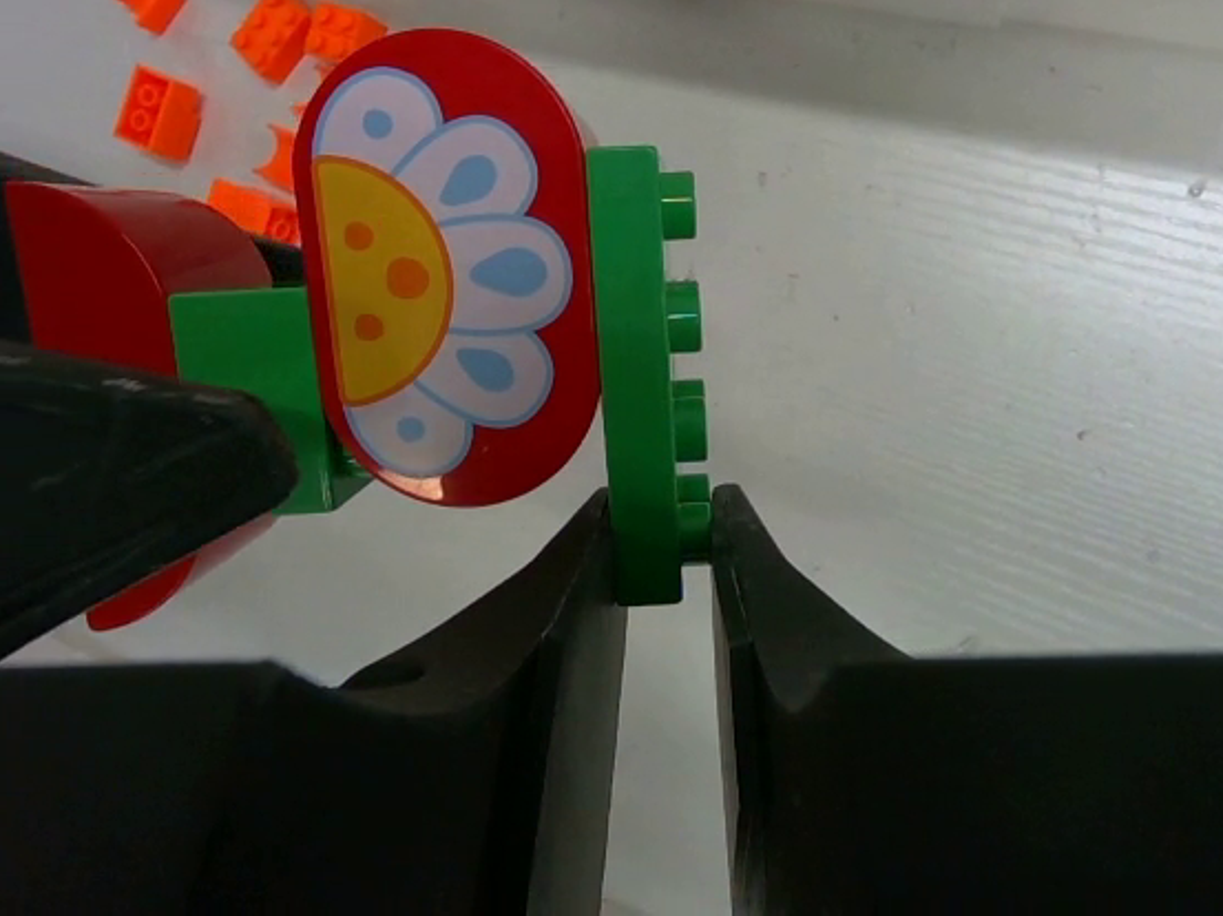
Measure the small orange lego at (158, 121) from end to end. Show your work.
Real span ≈ 2.3 cm
Edge pixels: (149, 152), (172, 80)
Apparent span = sqrt((172 - 149)^2 + (152 - 80)^2) = 76 px
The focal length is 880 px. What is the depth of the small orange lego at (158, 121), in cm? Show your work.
Depth = focal length * real span / apparent span = 880 * 2.3 / 76 = 26.6 cm
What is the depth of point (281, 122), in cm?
26.7
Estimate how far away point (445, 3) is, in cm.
25.2
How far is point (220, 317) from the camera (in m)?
0.12
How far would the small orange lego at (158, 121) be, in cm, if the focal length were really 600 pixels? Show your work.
Depth = focal length * real span / apparent span = 600 * 2.3 / 76 = 18.2 cm
